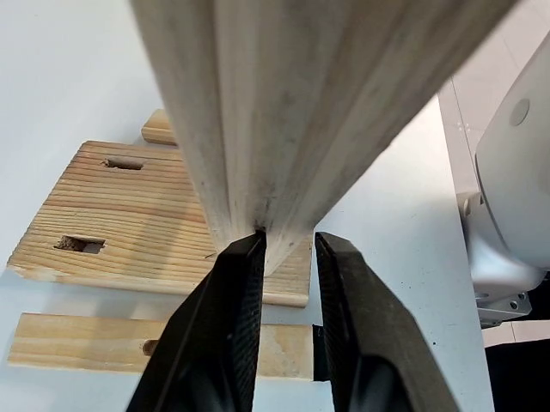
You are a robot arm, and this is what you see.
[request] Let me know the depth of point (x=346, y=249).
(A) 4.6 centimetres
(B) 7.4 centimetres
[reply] (B) 7.4 centimetres
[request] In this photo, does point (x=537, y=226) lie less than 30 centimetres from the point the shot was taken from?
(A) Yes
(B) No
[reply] (A) Yes
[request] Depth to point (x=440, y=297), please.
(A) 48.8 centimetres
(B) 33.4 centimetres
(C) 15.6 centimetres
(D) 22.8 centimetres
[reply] (D) 22.8 centimetres
